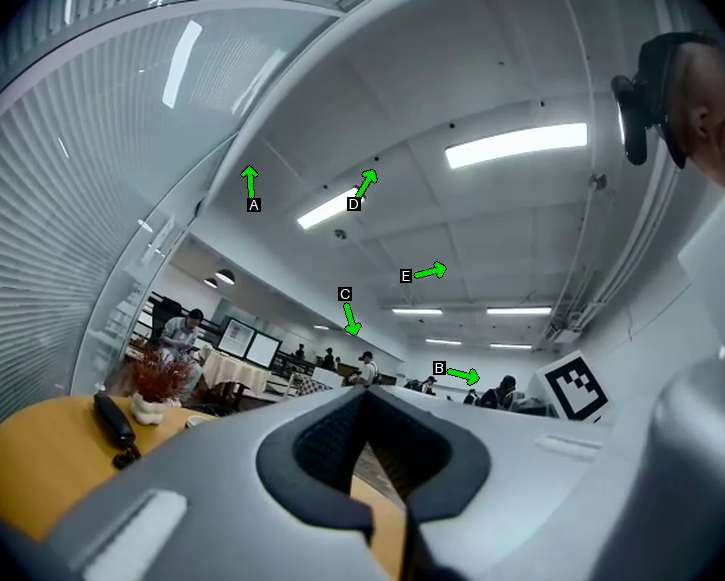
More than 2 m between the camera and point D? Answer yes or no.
Yes

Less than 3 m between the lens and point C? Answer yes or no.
No

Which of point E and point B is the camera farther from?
point B

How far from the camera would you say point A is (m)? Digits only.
2.92

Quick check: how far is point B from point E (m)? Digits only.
4.37

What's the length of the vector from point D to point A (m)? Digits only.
2.27

